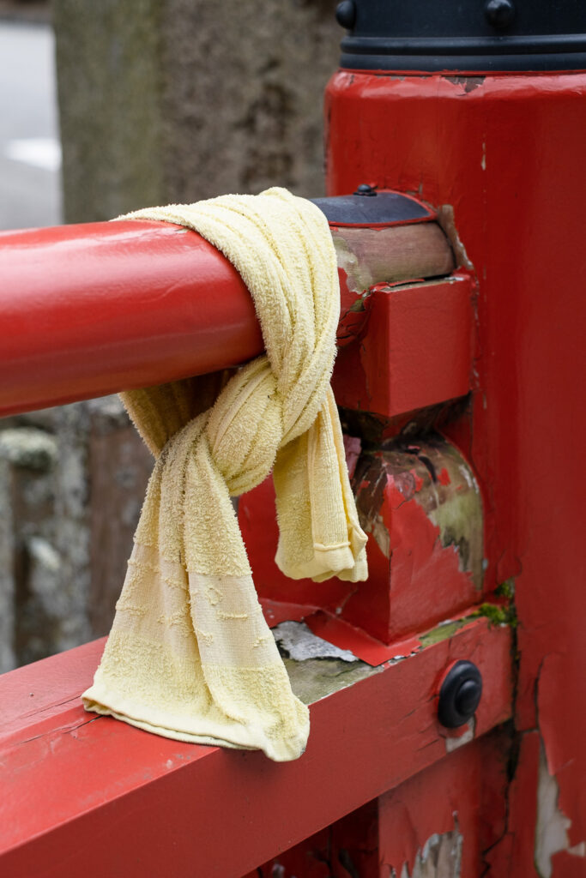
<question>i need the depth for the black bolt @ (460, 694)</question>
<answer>approximately 1.31 meters</answer>
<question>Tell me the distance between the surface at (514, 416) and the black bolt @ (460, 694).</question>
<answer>approximately 0.22 meters</answer>
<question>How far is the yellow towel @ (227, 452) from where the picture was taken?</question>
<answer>approximately 1.15 meters</answer>
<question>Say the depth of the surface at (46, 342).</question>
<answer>approximately 1.05 meters</answer>
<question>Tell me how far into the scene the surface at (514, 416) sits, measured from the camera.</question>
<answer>approximately 1.32 meters</answer>
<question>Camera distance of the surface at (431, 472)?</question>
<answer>approximately 1.31 meters</answer>
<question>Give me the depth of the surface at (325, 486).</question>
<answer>approximately 1.18 meters</answer>
